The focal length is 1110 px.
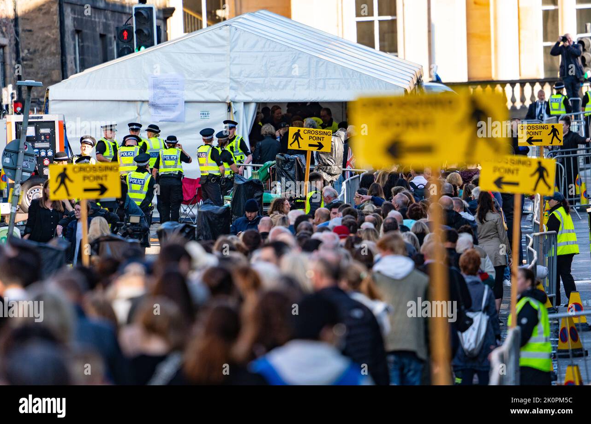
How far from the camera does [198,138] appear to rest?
70.8 ft

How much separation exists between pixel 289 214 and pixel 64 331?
777 centimetres

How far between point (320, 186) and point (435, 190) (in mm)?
10451

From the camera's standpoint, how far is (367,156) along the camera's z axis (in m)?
6.62

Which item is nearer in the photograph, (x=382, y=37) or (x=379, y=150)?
(x=379, y=150)

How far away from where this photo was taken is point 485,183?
344 inches

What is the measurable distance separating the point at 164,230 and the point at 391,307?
479cm

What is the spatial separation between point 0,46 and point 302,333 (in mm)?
28668

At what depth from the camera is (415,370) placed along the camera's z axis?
26.5 feet

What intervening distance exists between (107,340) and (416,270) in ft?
10.7

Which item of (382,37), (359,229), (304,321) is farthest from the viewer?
(382,37)

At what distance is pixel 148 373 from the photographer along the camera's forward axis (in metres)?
5.66

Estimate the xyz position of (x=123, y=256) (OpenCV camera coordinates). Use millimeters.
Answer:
(-1226, 314, 7879)

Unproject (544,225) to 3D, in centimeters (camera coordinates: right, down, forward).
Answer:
(367, 19, 1634)

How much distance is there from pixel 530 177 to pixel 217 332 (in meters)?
4.13

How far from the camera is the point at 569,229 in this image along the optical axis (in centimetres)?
1426

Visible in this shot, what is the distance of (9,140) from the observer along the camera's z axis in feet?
71.3

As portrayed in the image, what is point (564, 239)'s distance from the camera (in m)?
14.2

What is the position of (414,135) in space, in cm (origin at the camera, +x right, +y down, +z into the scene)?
(70, -45, 651)

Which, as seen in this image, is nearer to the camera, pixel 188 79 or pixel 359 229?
pixel 359 229

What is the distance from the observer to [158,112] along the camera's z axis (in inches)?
835

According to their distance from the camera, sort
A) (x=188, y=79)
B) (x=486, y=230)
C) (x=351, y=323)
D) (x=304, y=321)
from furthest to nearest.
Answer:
(x=188, y=79)
(x=486, y=230)
(x=351, y=323)
(x=304, y=321)

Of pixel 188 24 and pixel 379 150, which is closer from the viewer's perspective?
pixel 379 150
